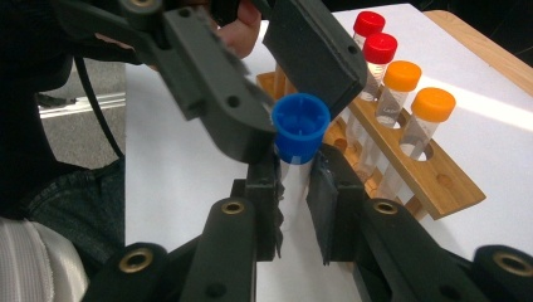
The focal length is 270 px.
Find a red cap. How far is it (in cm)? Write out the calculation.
Location: (380, 47)
Endpoints: (364, 43), (394, 53)
Size in pixels = sqrt((394 - 364)^2 + (53 - 43)^2) = 32 px
Actual size ≈ 2.0 cm
Distance from the camera = focal length * actual size / size in pixels = 270 * 2.0 / 32 = 16.9 cm
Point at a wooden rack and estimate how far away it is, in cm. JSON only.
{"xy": [446, 191], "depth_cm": 16.4}
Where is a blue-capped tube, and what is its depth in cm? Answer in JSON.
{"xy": [301, 112], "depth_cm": 7.0}
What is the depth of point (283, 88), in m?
0.296
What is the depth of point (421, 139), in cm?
17.2
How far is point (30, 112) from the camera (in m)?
0.319
